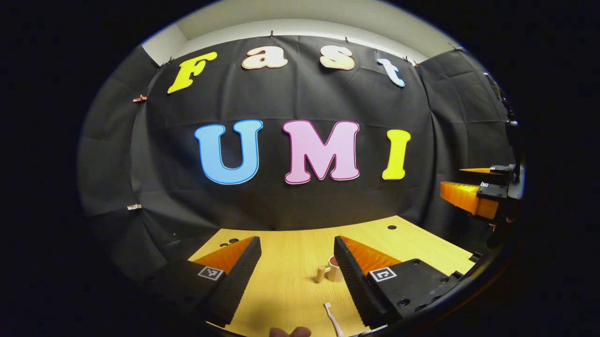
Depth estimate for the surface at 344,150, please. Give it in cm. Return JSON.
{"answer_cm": 65.4}
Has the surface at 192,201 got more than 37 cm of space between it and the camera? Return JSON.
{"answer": true}
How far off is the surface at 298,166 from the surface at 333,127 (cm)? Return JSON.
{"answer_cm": 25.7}
